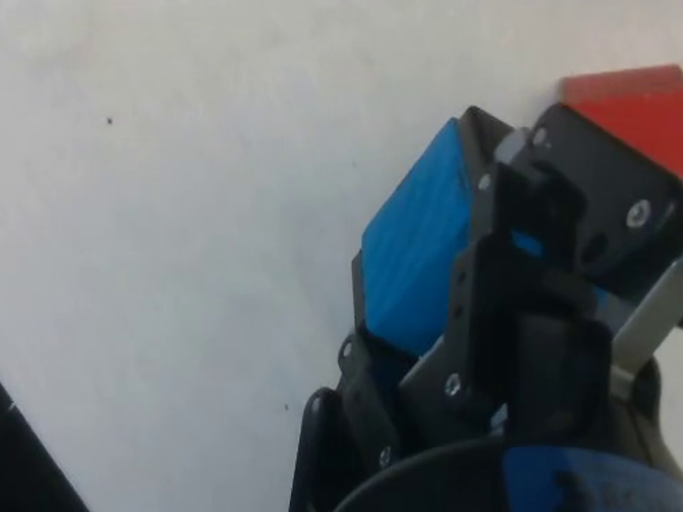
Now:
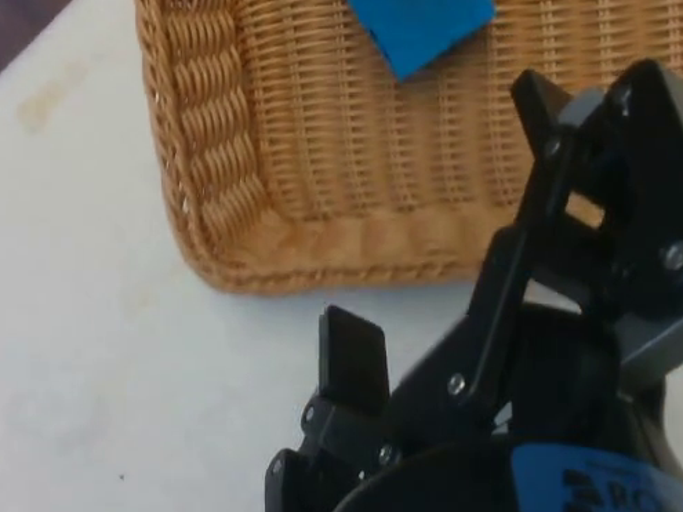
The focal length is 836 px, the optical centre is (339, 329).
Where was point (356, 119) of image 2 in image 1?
out of view
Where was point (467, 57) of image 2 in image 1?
out of view
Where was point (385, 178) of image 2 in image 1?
out of view
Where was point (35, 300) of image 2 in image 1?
out of view
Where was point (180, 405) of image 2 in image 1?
[199, 38]
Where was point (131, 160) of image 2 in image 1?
out of view
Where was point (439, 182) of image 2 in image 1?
out of view
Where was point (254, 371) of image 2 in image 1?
[304, 7]
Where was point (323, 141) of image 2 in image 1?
out of view
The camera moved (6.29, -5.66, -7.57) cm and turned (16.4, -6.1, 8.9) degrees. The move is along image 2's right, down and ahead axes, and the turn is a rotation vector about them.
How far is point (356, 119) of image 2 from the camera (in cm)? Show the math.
Same point in image 1: out of view, so can't triangulate
Depth by eye ≈ 42.9 cm
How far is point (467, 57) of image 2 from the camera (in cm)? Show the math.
Same point in image 1: out of view, so can't triangulate
Depth by eye ≈ 40.6 cm
